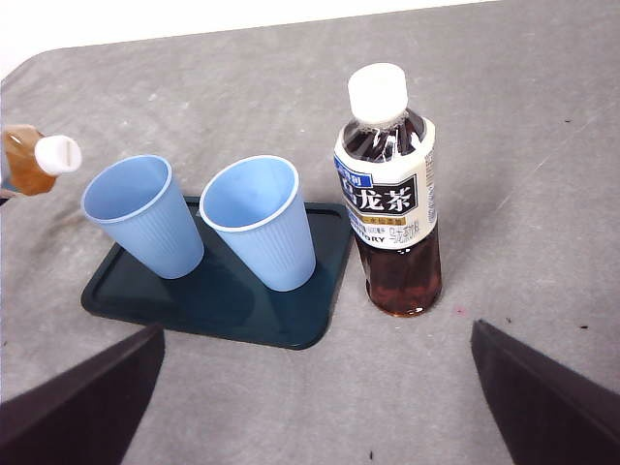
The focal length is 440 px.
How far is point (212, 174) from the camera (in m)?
0.543
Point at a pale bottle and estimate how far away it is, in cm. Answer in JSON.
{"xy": [38, 161], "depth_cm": 38.2}
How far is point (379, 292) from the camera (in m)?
0.351
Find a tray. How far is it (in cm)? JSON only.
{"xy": [243, 314], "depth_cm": 40.1}
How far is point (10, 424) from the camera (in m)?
0.073
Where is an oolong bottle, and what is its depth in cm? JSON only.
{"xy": [390, 194], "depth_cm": 25.3}
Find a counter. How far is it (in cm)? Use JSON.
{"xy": [542, 125], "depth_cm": 46.9}
